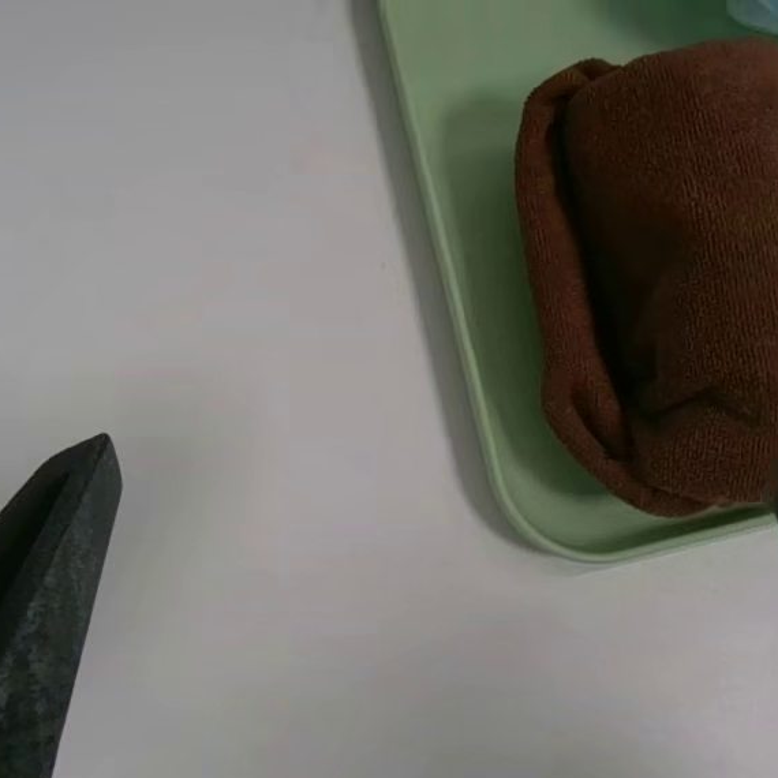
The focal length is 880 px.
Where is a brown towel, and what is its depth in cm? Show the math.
Location: (688, 386)
Edges: (645, 57), (705, 506)
Apparent size = sqrt((705 - 645)^2 + (506 - 57)^2) = 453 px
Actual size: about 12.2 cm
Distance = focal length * actual size / apparent size = 880 * 12.2 / 453 = 23.7 cm
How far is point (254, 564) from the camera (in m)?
0.269
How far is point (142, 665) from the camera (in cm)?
26.2
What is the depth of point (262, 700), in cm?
26.6
